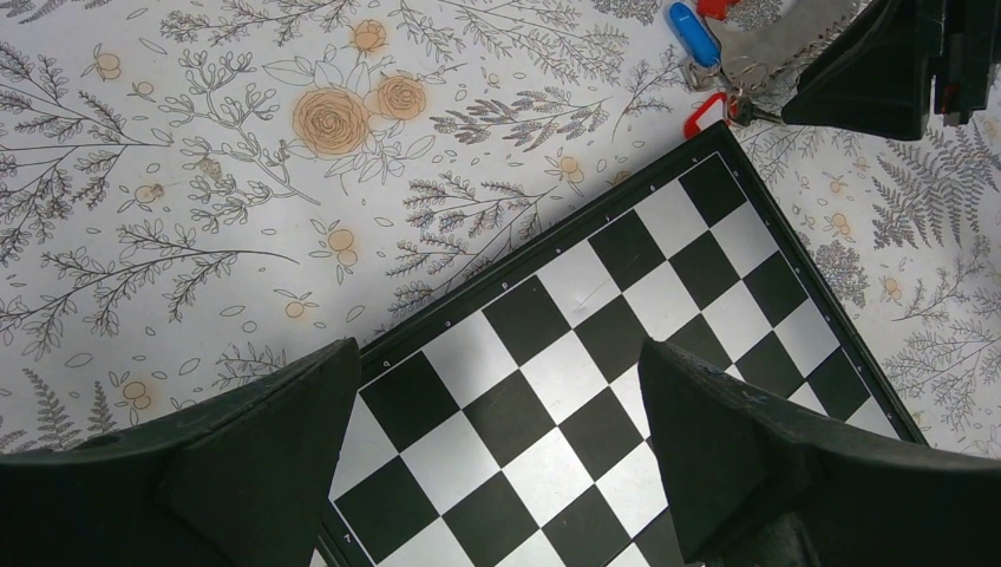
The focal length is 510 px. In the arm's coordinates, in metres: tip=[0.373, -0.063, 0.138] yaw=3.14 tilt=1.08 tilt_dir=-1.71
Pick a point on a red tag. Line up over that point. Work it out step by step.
Red tag: at (710, 115)
Where the gripper would land: (445, 365)
Offset right in the picture ≈ 0.175 m
Offset up in the picture ≈ 0.167 m
Picture right, in the arm's axes = (cos(yaw), sin(yaw)) = (cos(3.14), sin(3.14)) = (-1.000, 0.002)
Picture up, in the arm's axes = (-sin(yaw), cos(yaw)) = (-0.002, -1.000)
Move = offset right × picture right + offset up × picture up = 0.175 × (-1.000, 0.002) + 0.167 × (-0.002, -1.000) = (-0.175, -0.167) m
Goal = tip + move = (0.373, -0.063) + (-0.175, -0.167) = (0.198, -0.230) m
Distance to move = √((-0.175)² + (-0.167)²) = 0.242 m
Lined up already (within 0.02 m)? 0.242 ≥ 0.02, so no
